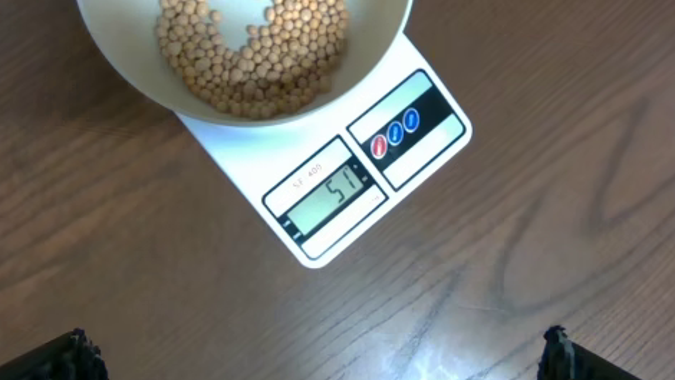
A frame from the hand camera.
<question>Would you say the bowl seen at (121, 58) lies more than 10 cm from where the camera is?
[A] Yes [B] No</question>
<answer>A</answer>
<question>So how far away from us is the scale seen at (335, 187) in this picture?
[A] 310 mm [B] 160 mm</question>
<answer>A</answer>
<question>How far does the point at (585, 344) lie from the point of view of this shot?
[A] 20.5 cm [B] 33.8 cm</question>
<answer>B</answer>
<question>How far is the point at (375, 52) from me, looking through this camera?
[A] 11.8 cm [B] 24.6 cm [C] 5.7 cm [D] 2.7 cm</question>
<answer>B</answer>
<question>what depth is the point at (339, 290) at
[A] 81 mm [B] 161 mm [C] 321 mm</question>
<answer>C</answer>
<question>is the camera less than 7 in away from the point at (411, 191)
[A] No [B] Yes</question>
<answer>A</answer>
